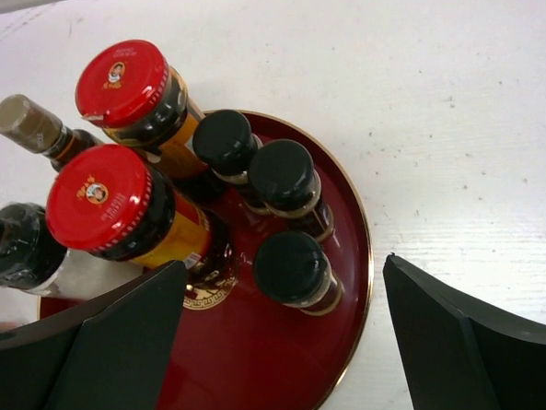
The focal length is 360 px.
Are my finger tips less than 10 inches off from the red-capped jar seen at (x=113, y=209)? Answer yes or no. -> Yes
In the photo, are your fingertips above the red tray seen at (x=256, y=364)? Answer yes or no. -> Yes
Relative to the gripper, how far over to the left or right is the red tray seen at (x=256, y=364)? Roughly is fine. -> Left: 1 inch
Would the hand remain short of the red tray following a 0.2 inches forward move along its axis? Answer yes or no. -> Yes
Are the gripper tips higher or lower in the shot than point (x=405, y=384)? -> Higher
